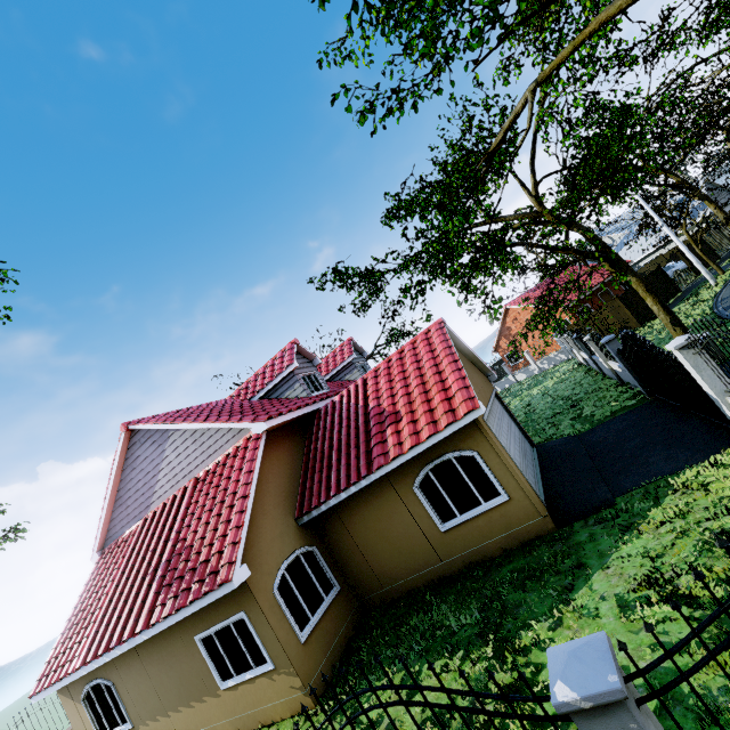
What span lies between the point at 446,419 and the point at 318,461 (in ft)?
15.7

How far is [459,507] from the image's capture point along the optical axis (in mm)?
9352

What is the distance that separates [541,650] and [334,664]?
18.2 ft

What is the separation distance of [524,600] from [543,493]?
3336 mm

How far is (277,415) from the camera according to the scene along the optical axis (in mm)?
11797

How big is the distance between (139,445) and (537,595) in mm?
13765

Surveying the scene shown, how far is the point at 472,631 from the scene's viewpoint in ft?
22.9

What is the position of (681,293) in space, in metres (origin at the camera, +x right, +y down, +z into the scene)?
(22.91, -5.16, 26.42)

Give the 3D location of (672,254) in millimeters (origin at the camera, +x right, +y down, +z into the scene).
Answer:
(31608, -11318, 37531)

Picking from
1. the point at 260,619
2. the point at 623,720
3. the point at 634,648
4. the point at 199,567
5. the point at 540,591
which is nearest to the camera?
the point at 623,720

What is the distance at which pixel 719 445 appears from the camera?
7.82 meters

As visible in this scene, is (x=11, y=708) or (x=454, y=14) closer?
(x=454, y=14)

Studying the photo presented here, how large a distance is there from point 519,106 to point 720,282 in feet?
74.4

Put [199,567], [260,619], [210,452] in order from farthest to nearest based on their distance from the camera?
[210,452], [199,567], [260,619]

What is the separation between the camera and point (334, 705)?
763 cm

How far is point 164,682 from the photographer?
9844 millimetres

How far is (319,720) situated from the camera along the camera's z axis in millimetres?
7531

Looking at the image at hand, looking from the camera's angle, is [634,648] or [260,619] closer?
[634,648]

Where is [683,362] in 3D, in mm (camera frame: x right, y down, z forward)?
(6472, -58, 7410)

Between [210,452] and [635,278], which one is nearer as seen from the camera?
[210,452]

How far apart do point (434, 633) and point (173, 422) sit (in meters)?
10.2

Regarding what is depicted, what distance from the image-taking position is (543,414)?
60.1ft

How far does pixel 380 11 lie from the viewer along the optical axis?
27.5 feet
